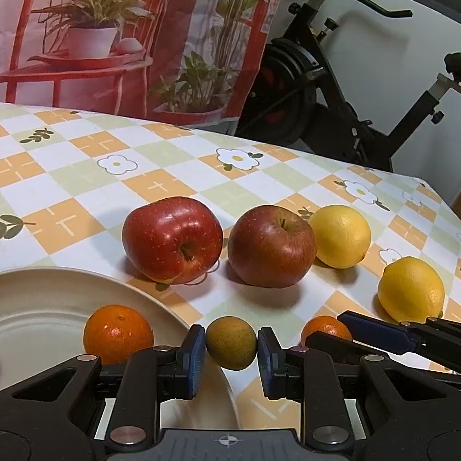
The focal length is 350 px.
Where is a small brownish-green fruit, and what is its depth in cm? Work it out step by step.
Location: (230, 342)
Opposite edges: (231, 316), (231, 370)
Apparent size = 370 - 316 = 54 px
True size ≈ 2.4 cm
Depth = focal length · true size / apparent size = 350 · 2.4 / 54 = 15.6 cm
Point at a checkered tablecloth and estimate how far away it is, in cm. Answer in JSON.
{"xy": [52, 199], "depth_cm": 28.2}
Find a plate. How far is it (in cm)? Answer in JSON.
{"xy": [43, 282], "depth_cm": 19.2}
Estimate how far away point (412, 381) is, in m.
0.08
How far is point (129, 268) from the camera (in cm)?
25.1
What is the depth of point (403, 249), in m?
0.38
